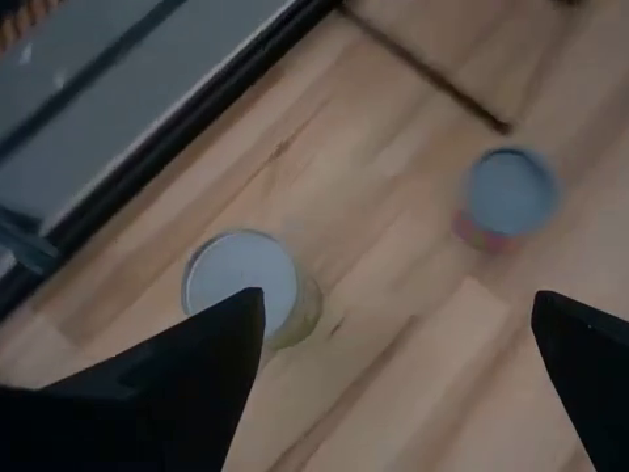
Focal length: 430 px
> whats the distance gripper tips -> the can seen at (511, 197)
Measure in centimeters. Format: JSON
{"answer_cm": 21.0}
